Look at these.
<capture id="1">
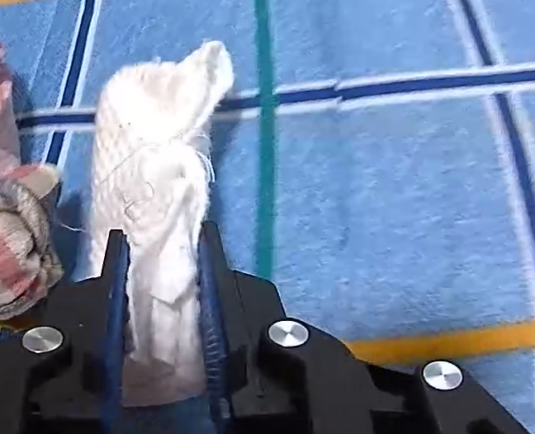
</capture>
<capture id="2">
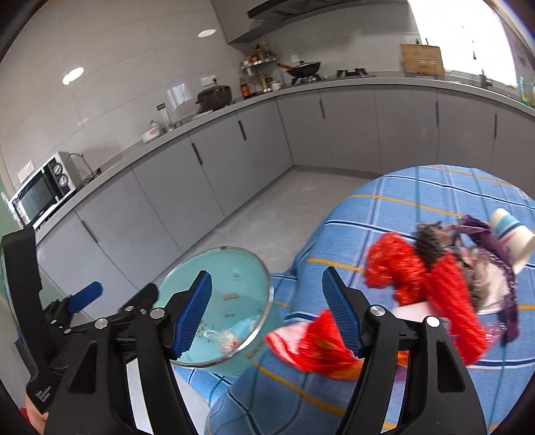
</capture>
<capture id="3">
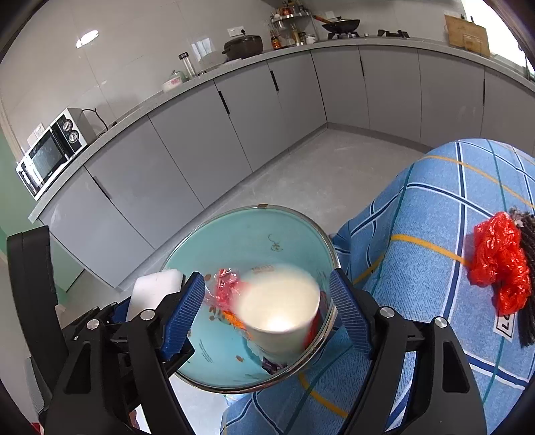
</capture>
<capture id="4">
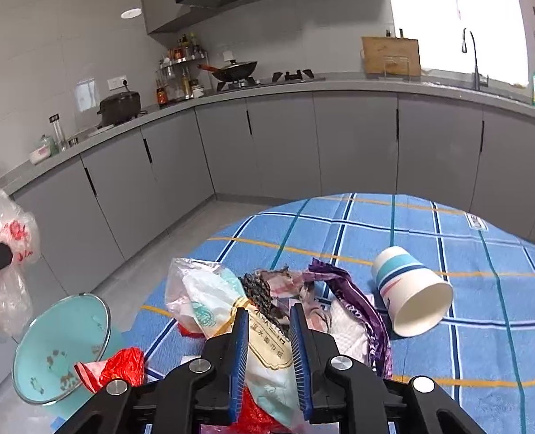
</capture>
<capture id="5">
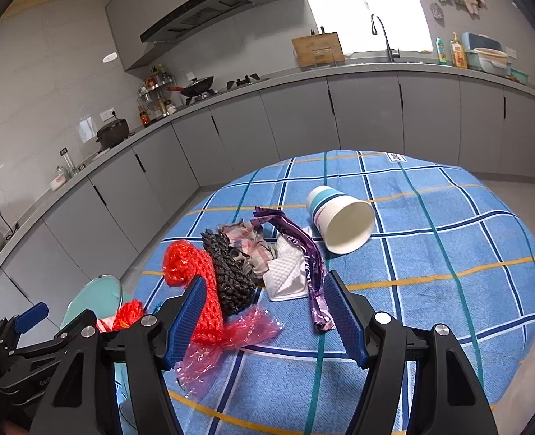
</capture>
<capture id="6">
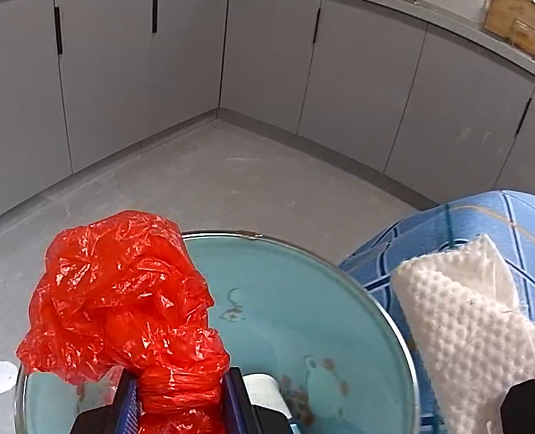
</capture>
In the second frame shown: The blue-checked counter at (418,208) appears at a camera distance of 27.5 centimetres.
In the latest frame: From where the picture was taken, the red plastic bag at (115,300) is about 9.9 centimetres away.
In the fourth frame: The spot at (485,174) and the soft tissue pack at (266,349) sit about 142.3 centimetres from each other.
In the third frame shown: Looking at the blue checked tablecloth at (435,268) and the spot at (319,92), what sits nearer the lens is the blue checked tablecloth at (435,268).
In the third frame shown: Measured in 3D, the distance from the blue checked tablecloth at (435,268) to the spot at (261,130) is 127.5 centimetres.
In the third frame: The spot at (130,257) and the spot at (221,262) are 100.6 centimetres apart.
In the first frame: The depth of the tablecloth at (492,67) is 15.0 centimetres.
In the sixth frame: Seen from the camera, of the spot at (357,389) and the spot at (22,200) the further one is the spot at (22,200).
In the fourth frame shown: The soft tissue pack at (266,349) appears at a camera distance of 10.7 centimetres.
